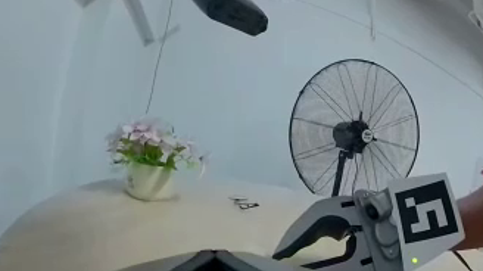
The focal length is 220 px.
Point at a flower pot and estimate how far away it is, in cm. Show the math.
Pixel: (146, 184)
Endpoints: (127, 180), (173, 186)
Size in pixels = sqrt((173 - 127)^2 + (186 - 180)^2) = 46 px
Real size ≈ 10.4 cm
Distance = focal length * real size / size in pixels = 220 * 10.4 / 46 = 49.7 cm
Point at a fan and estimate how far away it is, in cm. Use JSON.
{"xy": [352, 127], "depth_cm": 104.7}
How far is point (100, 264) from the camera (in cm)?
22.1
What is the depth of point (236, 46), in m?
1.538
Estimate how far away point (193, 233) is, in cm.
34.6
